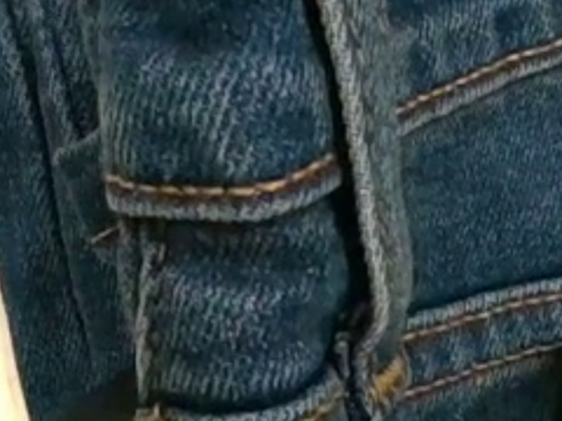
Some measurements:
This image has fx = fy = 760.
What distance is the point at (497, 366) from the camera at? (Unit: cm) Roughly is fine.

10 cm

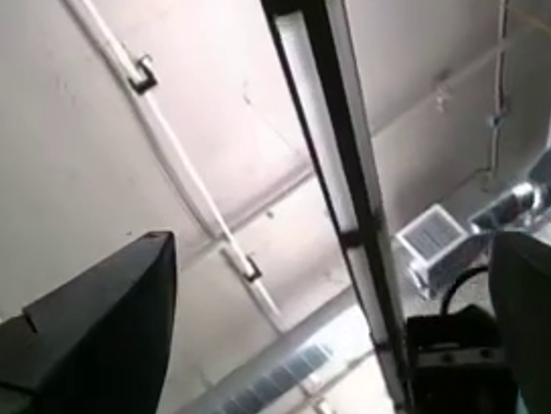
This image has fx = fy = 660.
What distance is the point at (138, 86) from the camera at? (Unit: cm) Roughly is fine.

222 cm

